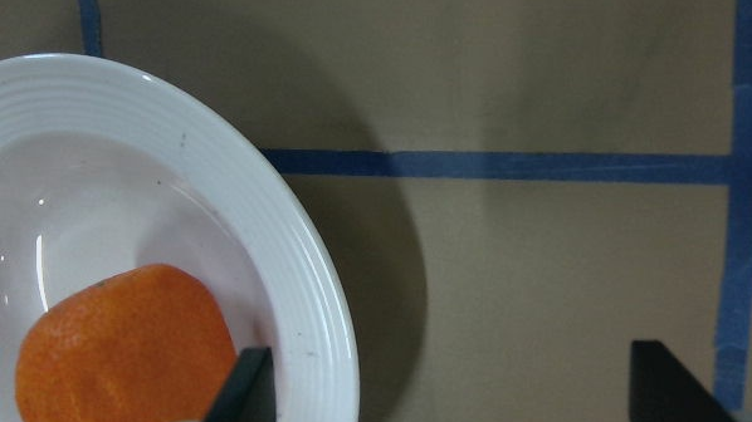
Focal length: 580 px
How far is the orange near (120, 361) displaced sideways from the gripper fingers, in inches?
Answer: From here, 4.1 in left.
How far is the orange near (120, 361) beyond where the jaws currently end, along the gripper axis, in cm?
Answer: It's 2.8 cm.
